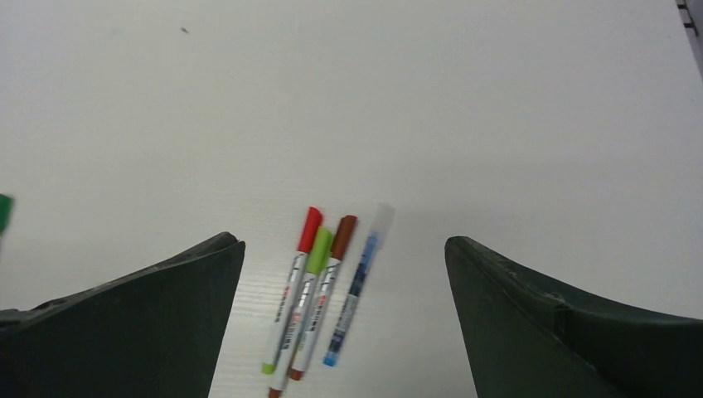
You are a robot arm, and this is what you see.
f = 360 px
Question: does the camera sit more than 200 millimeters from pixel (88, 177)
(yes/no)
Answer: yes

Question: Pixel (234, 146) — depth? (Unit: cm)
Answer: It's about 36.1 centimeters away.

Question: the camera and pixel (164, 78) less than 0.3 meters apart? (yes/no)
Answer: no

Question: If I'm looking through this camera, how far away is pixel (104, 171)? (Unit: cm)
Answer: I'd estimate 35.4 centimeters.

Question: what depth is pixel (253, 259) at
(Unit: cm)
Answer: About 31.9 centimeters.

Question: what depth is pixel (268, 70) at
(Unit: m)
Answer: That's 0.394 meters.

